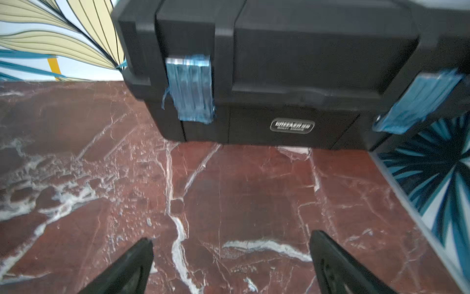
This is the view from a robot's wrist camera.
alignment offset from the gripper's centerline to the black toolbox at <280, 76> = 50 millimeters right and 70 millimeters up
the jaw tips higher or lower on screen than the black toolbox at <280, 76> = lower
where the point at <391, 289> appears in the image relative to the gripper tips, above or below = below
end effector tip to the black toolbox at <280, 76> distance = 151 millimeters
